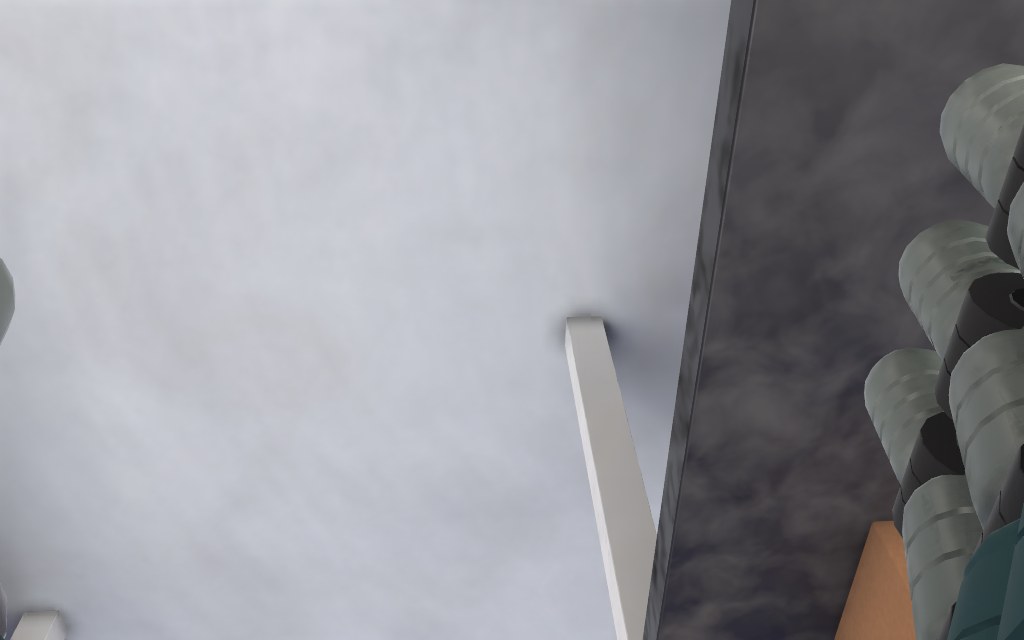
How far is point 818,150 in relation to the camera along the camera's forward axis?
453 mm

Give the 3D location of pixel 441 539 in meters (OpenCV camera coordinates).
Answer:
(-0.141, 0.440, 1.725)

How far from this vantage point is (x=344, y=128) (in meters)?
1.258

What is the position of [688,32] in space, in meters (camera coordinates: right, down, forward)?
(0.248, -0.403, 1.207)

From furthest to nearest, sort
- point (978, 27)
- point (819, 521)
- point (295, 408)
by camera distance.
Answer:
point (295, 408), point (819, 521), point (978, 27)

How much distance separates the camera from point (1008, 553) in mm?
119

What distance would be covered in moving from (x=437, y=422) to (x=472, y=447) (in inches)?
3.46

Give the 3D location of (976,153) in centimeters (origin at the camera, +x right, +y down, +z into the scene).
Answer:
(9.2, -3.3, 17.1)

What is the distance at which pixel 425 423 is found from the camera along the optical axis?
1.563 m

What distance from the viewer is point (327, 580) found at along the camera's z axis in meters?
1.773

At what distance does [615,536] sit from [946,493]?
88.7 centimetres

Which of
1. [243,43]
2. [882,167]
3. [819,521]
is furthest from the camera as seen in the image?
[243,43]

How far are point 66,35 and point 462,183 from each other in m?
0.577

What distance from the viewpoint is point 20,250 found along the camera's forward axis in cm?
133.8

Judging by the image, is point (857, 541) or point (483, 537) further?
point (483, 537)

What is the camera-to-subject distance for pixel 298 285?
4.578 feet

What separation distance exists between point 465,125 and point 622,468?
54.3cm

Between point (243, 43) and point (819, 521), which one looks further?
point (243, 43)

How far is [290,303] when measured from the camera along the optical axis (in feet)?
4.636

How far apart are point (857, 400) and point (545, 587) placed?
1379 millimetres

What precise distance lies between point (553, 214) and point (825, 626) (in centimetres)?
81.2

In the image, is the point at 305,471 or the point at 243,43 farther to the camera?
the point at 305,471

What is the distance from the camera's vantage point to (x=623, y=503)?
108.3 centimetres
